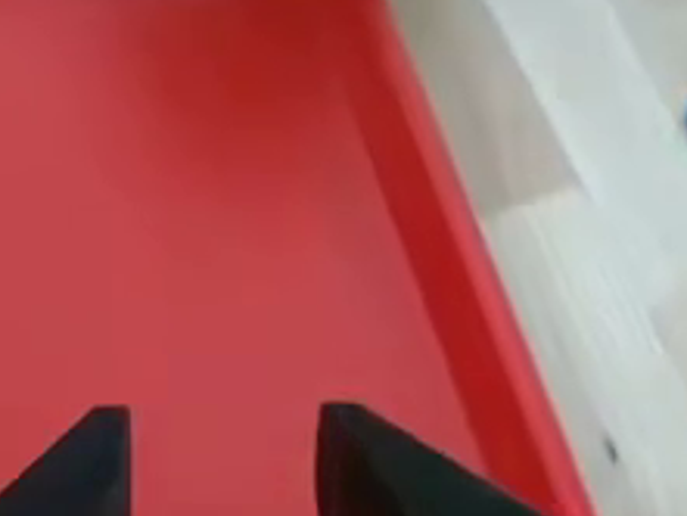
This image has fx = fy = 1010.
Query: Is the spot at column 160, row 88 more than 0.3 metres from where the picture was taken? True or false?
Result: True.
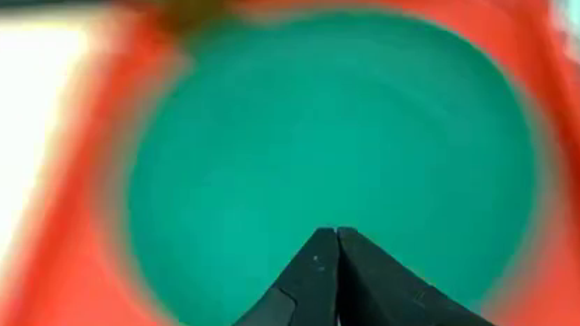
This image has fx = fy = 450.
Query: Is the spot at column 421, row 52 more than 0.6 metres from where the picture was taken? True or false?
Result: False.
